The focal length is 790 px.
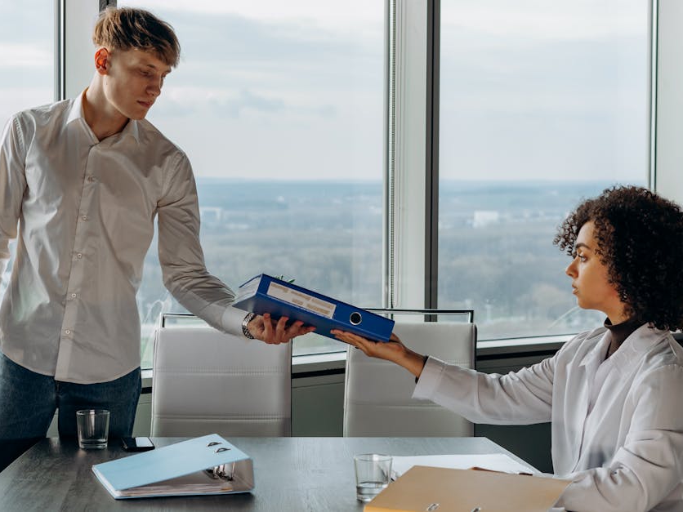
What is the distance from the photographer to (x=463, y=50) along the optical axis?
3811 mm

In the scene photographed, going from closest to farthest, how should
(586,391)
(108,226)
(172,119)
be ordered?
(586,391) < (108,226) < (172,119)

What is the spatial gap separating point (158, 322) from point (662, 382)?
1.66 meters

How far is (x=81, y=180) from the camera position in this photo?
2.09 m

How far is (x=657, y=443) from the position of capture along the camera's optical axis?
146cm

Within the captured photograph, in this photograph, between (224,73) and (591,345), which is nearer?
(591,345)

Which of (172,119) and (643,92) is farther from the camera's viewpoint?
(643,92)

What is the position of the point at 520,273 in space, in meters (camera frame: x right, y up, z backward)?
(0.92, -0.09, -4.09)

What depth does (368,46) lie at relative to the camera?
364 centimetres

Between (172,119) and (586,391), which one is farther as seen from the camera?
(172,119)

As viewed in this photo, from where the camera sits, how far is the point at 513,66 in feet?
12.9

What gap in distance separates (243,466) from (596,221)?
3.06 ft

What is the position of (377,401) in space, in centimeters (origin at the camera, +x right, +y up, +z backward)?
(12, -48, -263)

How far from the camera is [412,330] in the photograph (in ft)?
8.79

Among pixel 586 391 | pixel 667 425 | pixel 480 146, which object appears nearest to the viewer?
pixel 667 425

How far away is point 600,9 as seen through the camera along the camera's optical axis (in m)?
4.18

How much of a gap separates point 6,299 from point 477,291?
247 centimetres

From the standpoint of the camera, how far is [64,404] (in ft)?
6.56

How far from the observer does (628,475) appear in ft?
4.71

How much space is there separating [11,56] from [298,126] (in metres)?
1.22

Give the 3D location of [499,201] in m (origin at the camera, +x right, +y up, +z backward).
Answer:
(0.79, 0.28, -4.01)

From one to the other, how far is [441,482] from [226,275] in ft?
7.13

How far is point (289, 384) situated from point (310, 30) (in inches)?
67.7
